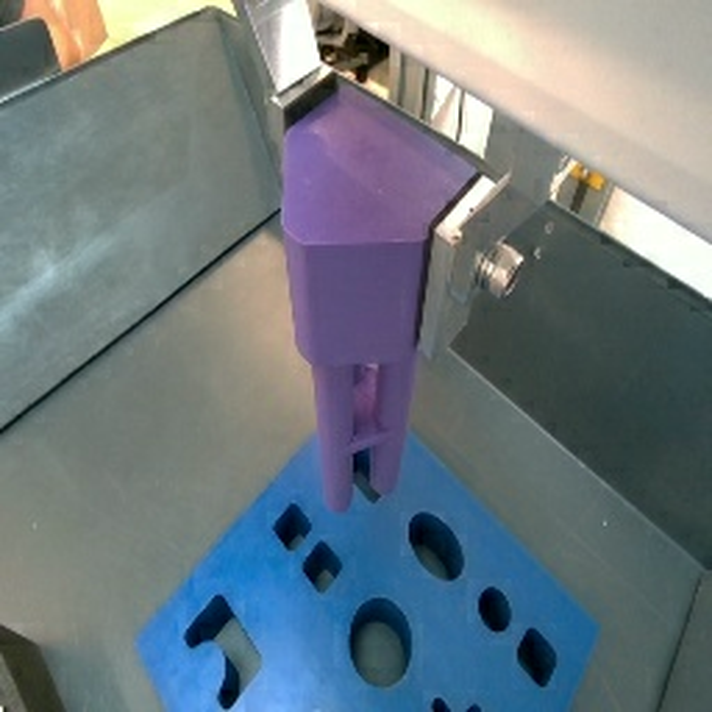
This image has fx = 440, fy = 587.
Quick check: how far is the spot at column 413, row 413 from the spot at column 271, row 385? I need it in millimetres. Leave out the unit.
147
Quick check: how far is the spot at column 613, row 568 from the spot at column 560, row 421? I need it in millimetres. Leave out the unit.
103
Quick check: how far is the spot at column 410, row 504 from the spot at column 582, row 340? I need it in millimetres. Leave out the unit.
186
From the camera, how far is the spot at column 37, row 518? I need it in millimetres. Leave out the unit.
382
